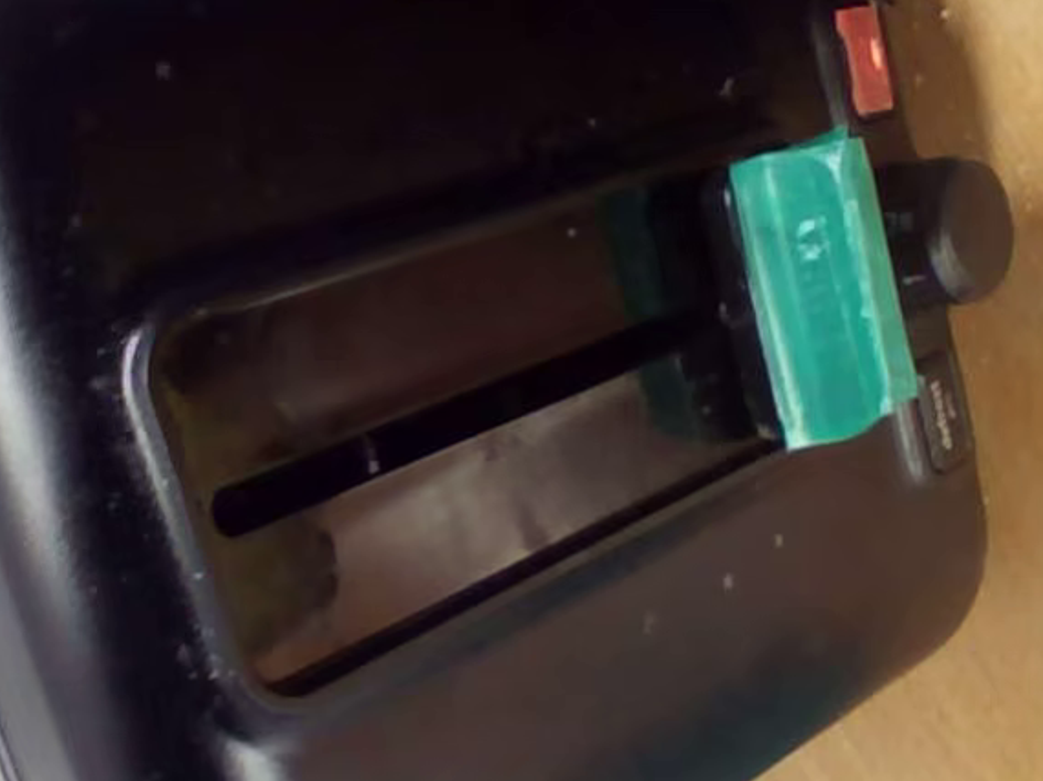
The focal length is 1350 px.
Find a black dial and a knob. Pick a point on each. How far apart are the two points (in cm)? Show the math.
Black dial: at (946, 229), depth ≈ 32.2 cm
Knob: at (818, 289), depth ≈ 29.4 cm
Difference across the image ≈ 4.3 cm
Depth difference = 32.2 - 29.4 = 2.8 cm
Total distance = √(difference across the image² + depth difference²) = √(4.3² + 2.8²) = 5.1 cm
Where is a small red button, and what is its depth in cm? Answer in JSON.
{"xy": [866, 59], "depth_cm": 33.7}
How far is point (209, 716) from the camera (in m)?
0.22
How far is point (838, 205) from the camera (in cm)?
29.0
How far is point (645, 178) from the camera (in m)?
0.29
